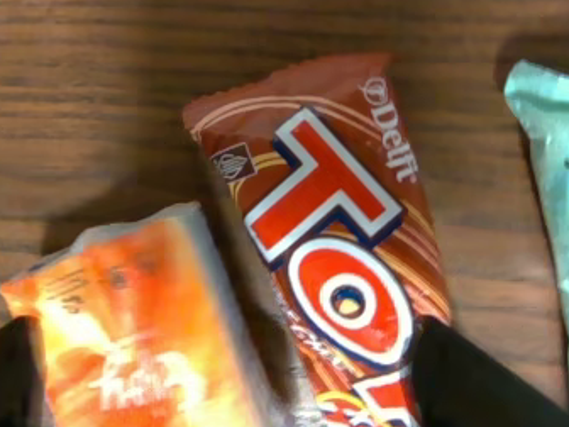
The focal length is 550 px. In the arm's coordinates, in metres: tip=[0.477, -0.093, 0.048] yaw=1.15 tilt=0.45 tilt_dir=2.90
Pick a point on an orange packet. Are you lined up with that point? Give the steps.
Orange packet: at (148, 363)
Where the gripper would land: (228, 301)
Offset right in the image ≈ -0.018 m
Offset up in the image ≈ -0.014 m
Image right, in the arm's axes = (cos(yaw), sin(yaw)) = (cos(1.15), sin(1.15)) = (0.408, 0.913)
Image up, in the arm's axes = (-sin(yaw), cos(yaw)) = (-0.913, 0.408)
Move = offset right × image right + offset up × image up = -0.018 × (0.408, 0.913) + (-0.014) × (-0.913, 0.408) = (0.005, -0.022) m
New position = tip + move = (0.477, -0.093) + (0.005, -0.022) = (0.482, -0.115) m
Distance to move = √(0.005² + (-0.022)²) = 0.023 m
Lined up (within 0.02 m)? 0.023 ≥ 0.02, so no
